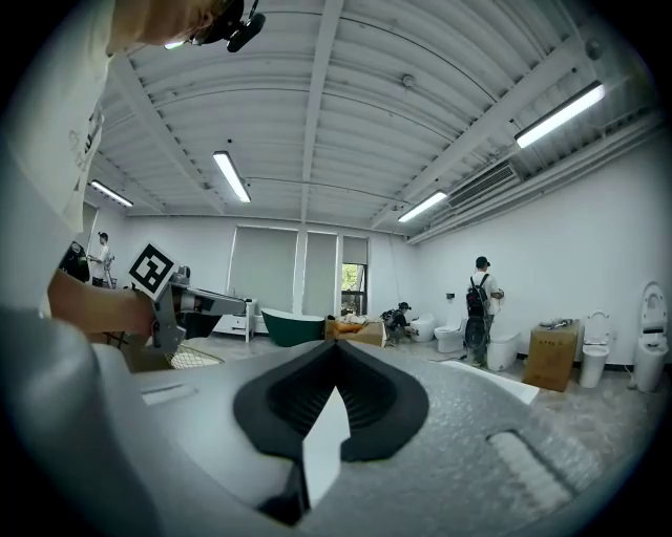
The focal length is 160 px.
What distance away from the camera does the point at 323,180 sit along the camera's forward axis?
2.39 m

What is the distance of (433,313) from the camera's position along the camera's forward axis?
3.46 m

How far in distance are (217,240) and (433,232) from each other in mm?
5004

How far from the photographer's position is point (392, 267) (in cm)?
399.9

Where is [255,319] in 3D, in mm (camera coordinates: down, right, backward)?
(1139, -1726, -3093)

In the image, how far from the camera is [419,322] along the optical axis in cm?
318.1

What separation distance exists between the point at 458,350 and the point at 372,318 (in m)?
1.79

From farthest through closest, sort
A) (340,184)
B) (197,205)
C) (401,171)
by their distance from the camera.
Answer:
1. (197,205)
2. (340,184)
3. (401,171)

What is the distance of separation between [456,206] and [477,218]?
627 mm

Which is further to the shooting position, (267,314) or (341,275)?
(341,275)

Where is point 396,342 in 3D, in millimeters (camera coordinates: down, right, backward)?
(1640, 1283, -3104)

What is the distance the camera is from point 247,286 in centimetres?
331.1

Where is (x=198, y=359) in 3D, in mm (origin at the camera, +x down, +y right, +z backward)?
(872, -1284, -1081)

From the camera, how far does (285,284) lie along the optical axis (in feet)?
11.47

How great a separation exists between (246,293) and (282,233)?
1631 mm

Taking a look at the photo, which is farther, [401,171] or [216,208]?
[216,208]

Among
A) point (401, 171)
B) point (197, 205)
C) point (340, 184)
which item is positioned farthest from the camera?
point (197, 205)

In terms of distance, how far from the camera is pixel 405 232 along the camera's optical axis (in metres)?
3.93

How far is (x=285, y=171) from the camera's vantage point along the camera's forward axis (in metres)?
2.15

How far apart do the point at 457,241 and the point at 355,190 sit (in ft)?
8.13

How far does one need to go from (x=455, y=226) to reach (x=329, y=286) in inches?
123.58

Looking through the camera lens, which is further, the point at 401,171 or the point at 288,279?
the point at 288,279

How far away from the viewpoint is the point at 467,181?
5.700ft
